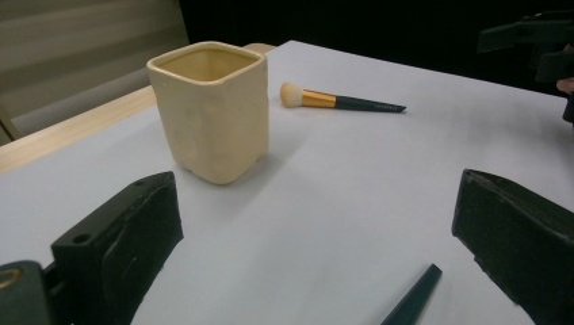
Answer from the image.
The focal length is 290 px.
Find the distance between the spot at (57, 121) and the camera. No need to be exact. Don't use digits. One hundred thirty centimetres.
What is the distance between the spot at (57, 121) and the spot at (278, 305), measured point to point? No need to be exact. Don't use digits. One hundred fifty-three centimetres.
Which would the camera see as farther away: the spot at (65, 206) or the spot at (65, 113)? The spot at (65, 113).
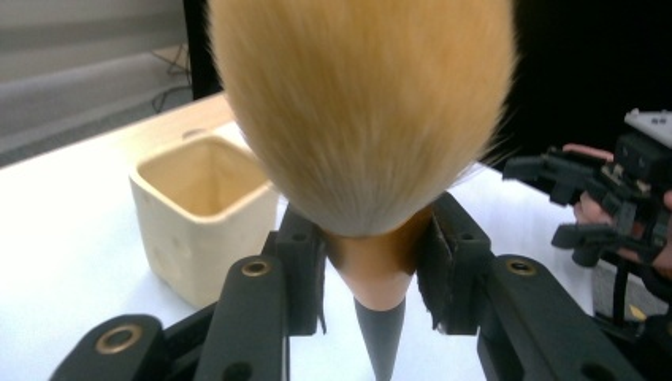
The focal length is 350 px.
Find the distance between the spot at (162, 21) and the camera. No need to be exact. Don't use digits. One hundred fifty-two centimetres.
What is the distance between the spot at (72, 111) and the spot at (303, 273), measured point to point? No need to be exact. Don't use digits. One hundred seventy-eight centimetres.
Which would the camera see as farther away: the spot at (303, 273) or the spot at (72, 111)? The spot at (72, 111).
